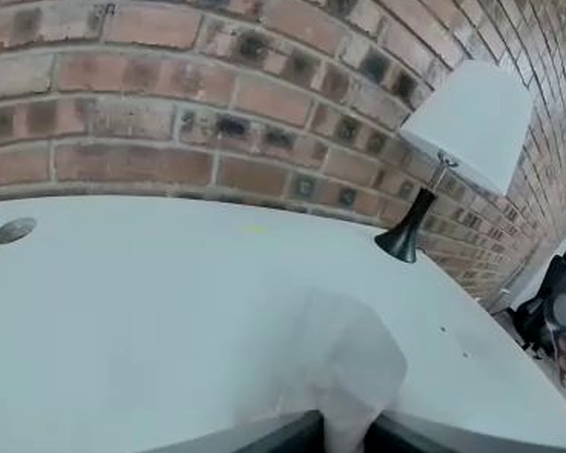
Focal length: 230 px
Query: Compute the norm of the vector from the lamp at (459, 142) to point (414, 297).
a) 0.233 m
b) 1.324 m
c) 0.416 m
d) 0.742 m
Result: a) 0.233 m
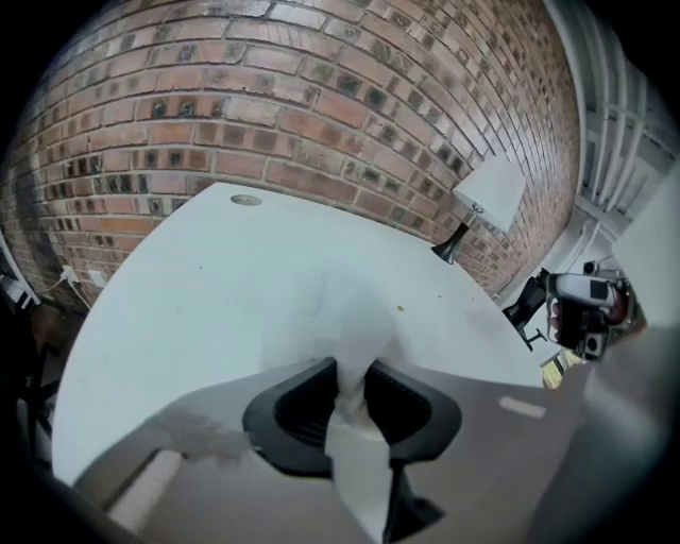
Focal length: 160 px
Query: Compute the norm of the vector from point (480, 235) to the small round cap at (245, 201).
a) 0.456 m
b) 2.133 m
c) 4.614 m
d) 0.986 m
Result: d) 0.986 m
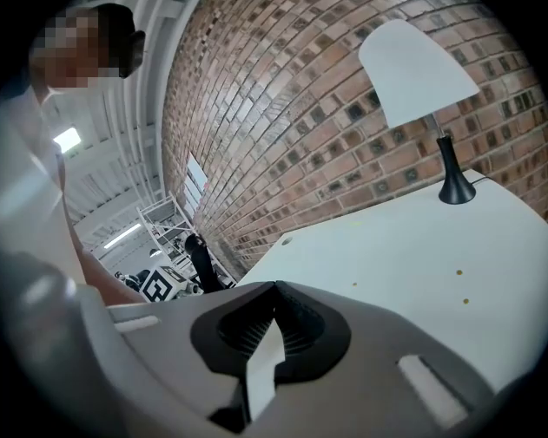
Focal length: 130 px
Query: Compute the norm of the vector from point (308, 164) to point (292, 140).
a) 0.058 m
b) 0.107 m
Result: b) 0.107 m
